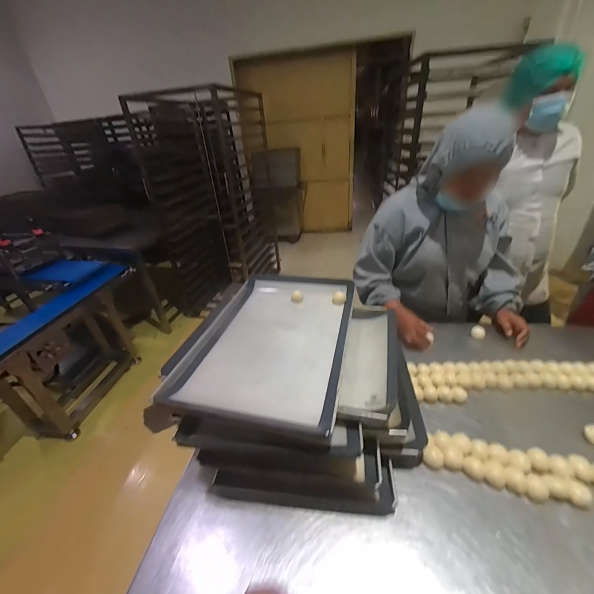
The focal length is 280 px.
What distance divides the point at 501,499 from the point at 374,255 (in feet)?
2.425

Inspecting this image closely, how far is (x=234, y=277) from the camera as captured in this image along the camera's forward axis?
248.5 centimetres

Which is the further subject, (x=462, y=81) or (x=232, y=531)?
(x=462, y=81)

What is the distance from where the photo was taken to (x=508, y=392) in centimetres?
78.8

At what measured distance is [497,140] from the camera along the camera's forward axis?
74.3cm

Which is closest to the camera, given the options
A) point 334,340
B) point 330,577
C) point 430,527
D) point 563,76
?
point 330,577

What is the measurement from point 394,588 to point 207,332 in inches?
25.43

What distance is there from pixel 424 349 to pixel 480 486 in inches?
15.81

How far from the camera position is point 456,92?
1468 mm

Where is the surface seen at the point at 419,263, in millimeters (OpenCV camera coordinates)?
(431, -118, 999)

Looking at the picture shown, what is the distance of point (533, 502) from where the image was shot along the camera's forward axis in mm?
544

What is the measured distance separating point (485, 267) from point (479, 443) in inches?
24.36

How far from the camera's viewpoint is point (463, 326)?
1.044 m

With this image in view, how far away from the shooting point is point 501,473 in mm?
583

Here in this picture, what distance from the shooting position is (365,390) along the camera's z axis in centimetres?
64.9

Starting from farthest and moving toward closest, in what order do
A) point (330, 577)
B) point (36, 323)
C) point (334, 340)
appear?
point (36, 323), point (334, 340), point (330, 577)

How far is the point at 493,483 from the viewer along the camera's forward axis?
0.575 m

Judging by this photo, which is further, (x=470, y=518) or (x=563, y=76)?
(x=563, y=76)

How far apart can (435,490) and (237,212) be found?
1915mm

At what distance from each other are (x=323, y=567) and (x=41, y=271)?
2.449 metres

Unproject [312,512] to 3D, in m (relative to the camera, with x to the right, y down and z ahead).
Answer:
(0.031, 0.440, 0.580)

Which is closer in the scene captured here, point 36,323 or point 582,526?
point 582,526

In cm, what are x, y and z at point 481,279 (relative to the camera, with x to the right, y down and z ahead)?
(69.4, -6.8, 107.1)
